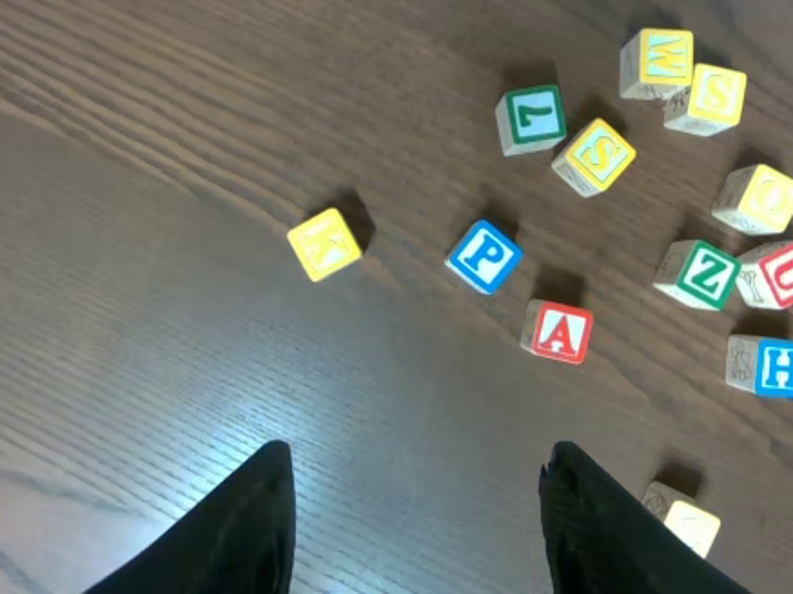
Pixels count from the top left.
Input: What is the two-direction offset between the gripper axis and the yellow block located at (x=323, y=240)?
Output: Left 1.9 in and down 2.2 in.
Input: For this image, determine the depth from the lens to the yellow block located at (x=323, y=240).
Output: 12.5 in.
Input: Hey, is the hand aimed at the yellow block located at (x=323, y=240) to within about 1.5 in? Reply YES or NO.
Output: NO.
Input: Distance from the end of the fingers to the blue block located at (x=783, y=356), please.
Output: 12.2 in.
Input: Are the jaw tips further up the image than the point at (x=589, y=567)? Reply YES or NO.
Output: YES.
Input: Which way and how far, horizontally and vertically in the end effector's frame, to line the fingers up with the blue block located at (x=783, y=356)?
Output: Right 8.1 in and down 4.5 in.
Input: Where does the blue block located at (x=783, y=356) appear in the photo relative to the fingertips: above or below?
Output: Above.
